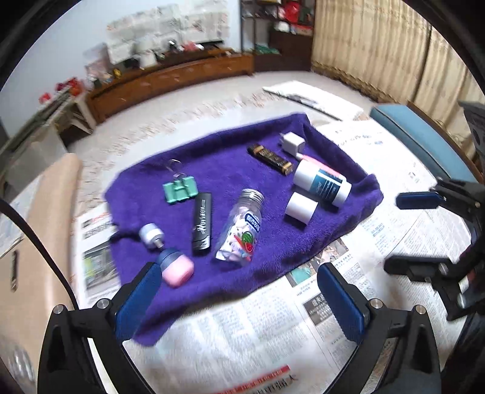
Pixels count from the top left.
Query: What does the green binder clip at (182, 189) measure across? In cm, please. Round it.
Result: 4 centimeters, roughly.
